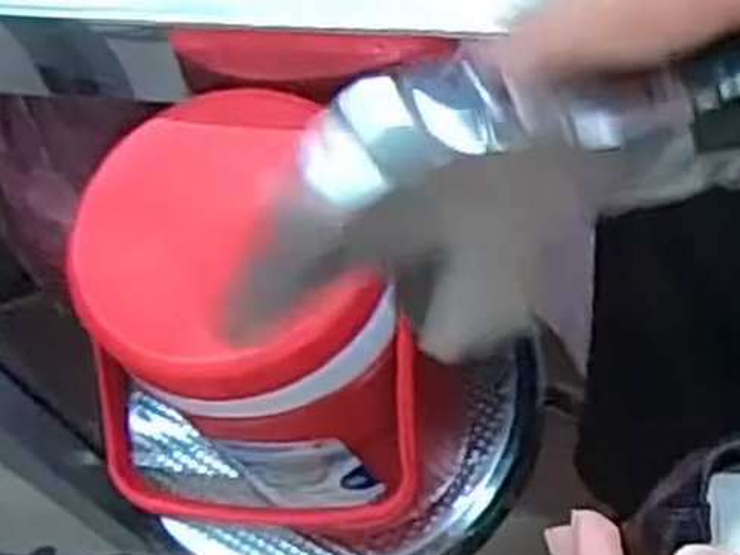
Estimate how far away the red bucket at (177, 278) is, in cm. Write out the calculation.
Edge pixels: (275, 91), (275, 506)
Real size ≈ 19.7 cm
Apparent size = 506 - 91 = 415 px
Focal length ≈ 1190 px
Distance from the camera = focal length · real size / apparent size = 1190 · 19.7 / 415 = 56.5 cm
